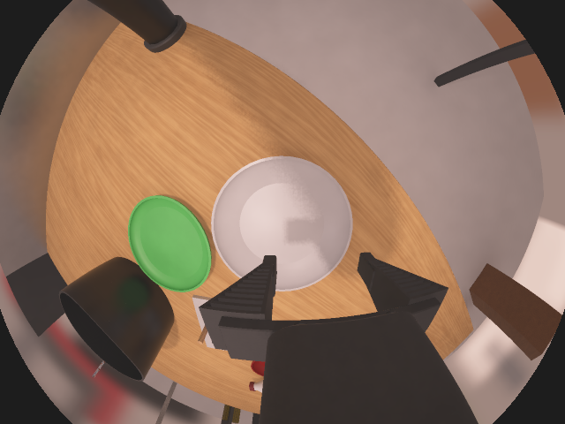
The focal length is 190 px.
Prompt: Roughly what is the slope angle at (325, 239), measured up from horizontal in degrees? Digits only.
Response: 26

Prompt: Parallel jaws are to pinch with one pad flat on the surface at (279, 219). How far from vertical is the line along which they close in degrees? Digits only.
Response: 0

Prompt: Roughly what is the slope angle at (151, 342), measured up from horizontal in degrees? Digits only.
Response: 89

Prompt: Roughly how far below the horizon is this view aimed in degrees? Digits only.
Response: 77

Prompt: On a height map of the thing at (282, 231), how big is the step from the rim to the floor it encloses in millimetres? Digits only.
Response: 25

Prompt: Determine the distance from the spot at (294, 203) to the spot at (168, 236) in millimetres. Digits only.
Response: 219

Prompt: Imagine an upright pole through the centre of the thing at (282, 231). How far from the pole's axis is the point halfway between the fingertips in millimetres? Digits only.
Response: 32

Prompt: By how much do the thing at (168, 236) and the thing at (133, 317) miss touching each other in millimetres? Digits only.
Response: 16

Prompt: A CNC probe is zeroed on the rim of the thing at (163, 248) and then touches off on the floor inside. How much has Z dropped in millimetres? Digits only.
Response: 15

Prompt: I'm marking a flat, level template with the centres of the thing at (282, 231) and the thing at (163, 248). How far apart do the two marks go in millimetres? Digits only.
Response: 201

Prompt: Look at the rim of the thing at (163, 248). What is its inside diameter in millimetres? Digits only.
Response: 170

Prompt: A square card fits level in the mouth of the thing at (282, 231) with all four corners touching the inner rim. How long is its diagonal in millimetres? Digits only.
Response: 192

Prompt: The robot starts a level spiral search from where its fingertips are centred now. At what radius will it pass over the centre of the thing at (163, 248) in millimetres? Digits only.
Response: 230

